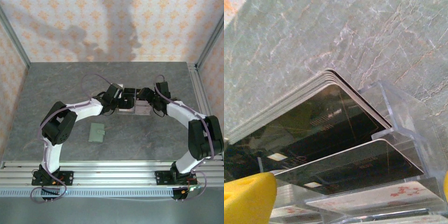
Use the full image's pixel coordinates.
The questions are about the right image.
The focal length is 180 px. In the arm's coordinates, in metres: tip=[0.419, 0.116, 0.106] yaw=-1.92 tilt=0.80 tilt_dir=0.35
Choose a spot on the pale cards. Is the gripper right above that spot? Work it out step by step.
Pale cards: at (394, 193)
Spot straight below the gripper: (372, 173)
Error right in the image ≈ 0.007 m
Error up in the image ≈ -0.013 m
Image right, in the arm's axes = (cos(yaw), sin(yaw)) = (cos(-1.92), sin(-1.92)) = (-0.342, -0.940)
Image up, in the arm's axes = (-sin(yaw), cos(yaw)) = (0.940, -0.342)
Move = error right × image right + error up × image up = 0.007 × (-0.342, -0.940) + (-0.013) × (0.940, -0.342) = (-0.015, -0.002) m
New position = tip + move = (0.419, 0.116) + (-0.015, -0.002) = (0.404, 0.114) m
Length of the move = √((-0.015)² + (-0.002)²) = 0.015 m
Lined up (within 0.02 m)? 0.015 < 0.02, so yes
